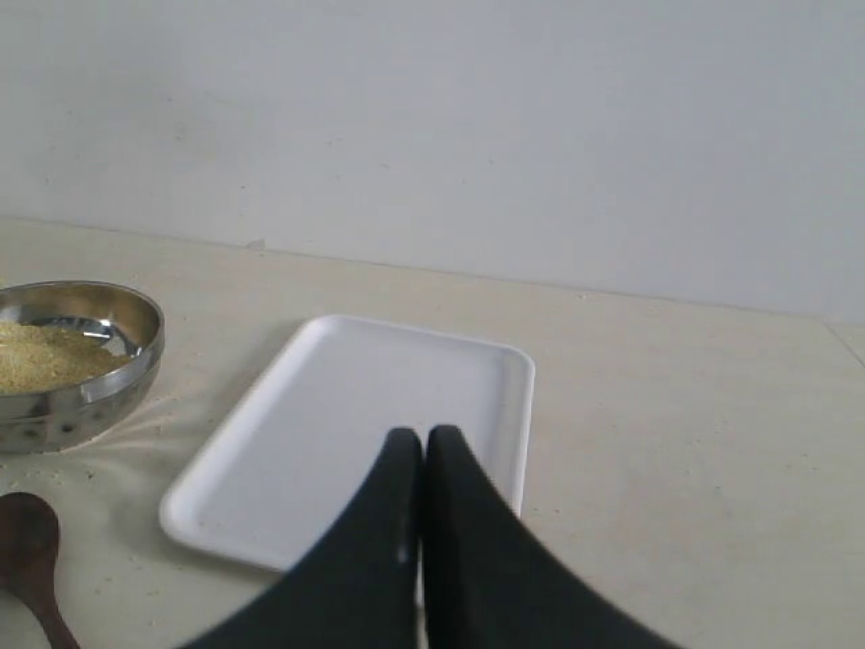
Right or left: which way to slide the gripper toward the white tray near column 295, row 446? Left for the white tray near column 295, row 446.
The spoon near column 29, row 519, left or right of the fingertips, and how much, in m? 0.207 m to the left to line up with the spoon near column 29, row 519.
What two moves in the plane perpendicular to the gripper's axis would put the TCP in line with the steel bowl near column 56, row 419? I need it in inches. Aligning the claw with the steel bowl near column 56, row 419 in the end effector's frame takes 8.1 in to the left and 4.8 in down.
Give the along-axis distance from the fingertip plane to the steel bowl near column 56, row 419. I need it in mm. Around 227 mm forward.
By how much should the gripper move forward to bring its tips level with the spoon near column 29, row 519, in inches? 7.5 in forward.
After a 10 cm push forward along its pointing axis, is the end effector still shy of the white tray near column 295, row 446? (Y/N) Y.
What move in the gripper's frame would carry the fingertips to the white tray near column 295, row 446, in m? The TCP reaches the white tray near column 295, row 446 after a tool-frame translation of 0.084 m to the left, 0.173 m down and 0.274 m forward.
